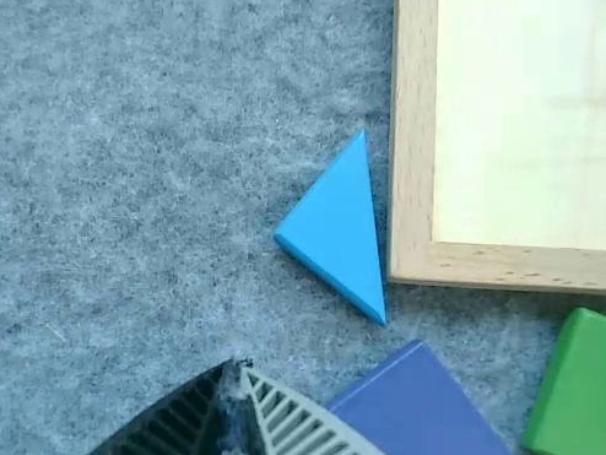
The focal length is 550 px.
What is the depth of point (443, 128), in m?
0.14
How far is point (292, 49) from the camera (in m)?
0.14
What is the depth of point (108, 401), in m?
0.14
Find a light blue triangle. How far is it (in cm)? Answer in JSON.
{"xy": [341, 229], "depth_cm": 12.7}
